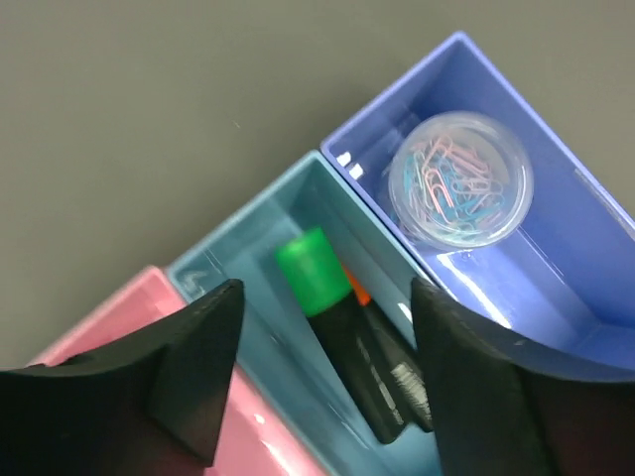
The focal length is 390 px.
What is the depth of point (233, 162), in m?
0.22
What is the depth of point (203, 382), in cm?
10.4
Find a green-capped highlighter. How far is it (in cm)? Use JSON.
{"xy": [308, 260], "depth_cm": 18.3}
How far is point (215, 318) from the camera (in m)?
0.12
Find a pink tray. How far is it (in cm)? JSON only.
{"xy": [256, 445], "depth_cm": 20.7}
